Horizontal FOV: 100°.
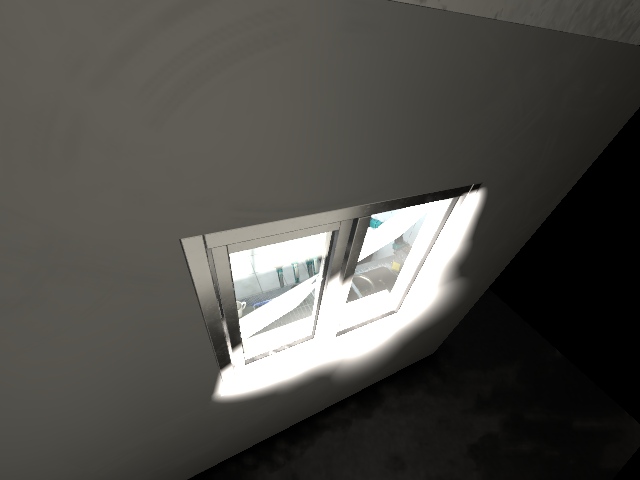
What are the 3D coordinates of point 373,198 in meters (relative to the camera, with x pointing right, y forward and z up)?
(0.160, 0.803, 0.124)

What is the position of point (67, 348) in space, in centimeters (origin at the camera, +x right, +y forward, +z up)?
(-62.4, 66.4, -26.8)

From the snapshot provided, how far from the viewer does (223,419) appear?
1402 millimetres

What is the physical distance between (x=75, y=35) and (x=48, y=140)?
0.156m

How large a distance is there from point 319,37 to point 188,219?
435 mm

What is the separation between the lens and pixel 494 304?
3.283 meters

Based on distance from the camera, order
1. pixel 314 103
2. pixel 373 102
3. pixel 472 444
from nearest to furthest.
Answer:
pixel 314 103 < pixel 373 102 < pixel 472 444

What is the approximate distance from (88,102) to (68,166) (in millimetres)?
112

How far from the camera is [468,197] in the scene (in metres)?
1.042

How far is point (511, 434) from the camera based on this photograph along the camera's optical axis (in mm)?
2240

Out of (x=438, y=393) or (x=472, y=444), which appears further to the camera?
(x=438, y=393)

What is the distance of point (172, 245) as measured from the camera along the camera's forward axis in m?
0.607

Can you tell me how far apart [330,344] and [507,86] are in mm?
1248

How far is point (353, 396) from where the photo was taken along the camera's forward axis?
231.8 cm

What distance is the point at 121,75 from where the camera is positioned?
39.0 cm

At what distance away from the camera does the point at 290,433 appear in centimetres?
206.9

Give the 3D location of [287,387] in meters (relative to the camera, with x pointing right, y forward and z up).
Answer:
(-0.183, 1.512, -0.830)

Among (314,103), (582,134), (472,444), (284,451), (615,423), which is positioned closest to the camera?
(314,103)

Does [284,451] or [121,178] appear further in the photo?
[284,451]

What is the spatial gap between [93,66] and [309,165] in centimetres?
39.3

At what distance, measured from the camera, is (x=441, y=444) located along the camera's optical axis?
213.0 centimetres

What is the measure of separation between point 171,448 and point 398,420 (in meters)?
1.704

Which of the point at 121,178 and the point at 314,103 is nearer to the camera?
the point at 121,178
